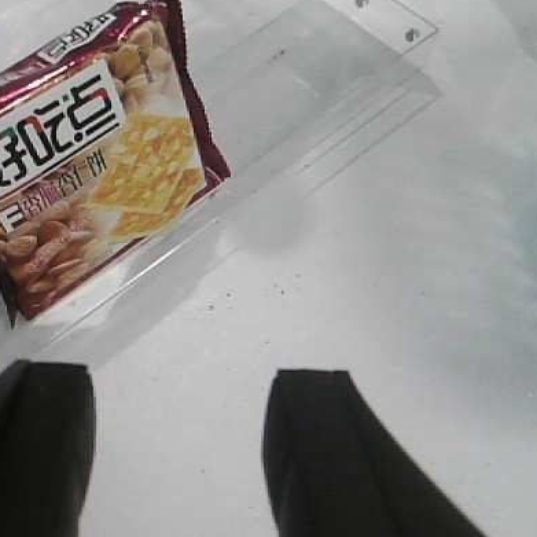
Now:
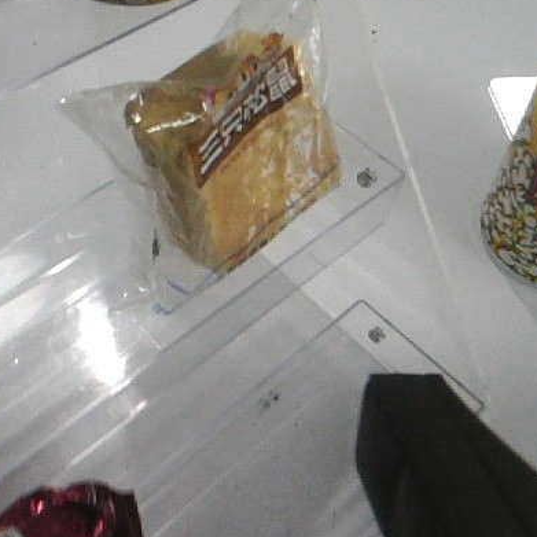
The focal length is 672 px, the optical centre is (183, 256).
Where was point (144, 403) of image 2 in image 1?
hidden
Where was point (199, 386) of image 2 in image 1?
[222, 48]
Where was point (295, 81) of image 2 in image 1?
out of view
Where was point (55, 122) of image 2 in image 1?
out of view
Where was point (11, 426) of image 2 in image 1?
hidden
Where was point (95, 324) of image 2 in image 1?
hidden
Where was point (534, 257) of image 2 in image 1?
out of view
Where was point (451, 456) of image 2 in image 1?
on the gripper
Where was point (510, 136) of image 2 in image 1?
out of view
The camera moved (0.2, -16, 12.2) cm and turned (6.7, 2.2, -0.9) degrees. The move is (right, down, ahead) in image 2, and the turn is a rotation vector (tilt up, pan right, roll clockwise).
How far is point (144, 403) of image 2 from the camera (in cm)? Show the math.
Match in image 1: hidden, so can't triangulate
Depth ≈ 36.0 cm
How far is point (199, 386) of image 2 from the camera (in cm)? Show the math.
Match in image 1: (222, 48)
Lens distortion: small
Corrected for the turn = (222, 48) rotated by (-6.7, -2.2, 0.9) degrees = (198, 132)
Shift in y = 132 - 386 = -254 px
Pixels from centre = 132 - 256 = -124 px
Depth = (focal length · move down - pixels from centre · move ahead) / shift = (672 · (-16) - (-124) · 12.2) / (-254) = (-10752 - (-1512.8)) / (-254) = -9239.2 / (-254) = 36.4 cm
